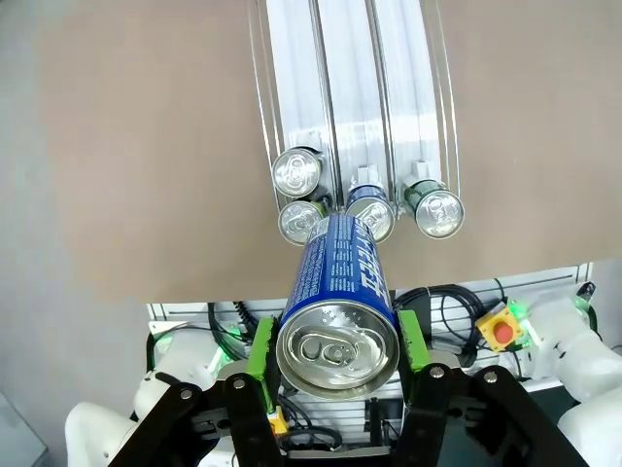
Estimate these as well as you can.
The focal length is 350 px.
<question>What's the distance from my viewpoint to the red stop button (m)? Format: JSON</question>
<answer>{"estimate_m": 0.581}</answer>
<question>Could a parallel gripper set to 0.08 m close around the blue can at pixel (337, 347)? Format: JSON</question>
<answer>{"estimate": true}</answer>
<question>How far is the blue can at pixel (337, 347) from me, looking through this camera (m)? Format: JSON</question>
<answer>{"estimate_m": 0.128}</answer>
